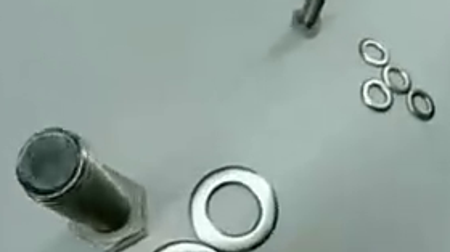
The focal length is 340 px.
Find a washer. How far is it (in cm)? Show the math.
Position in the image: (232, 177)
Edges: (190, 210), (277, 210)
Size in the image = 277 − 190 = 87 px
Actual size ≈ 3.6 cm
Distance = focal length × actual size / size in the image = 340 × 3.6 / 87 = 14.1 cm
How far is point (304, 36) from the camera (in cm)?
17.2
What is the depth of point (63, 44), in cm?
17.3
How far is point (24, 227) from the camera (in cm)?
13.5
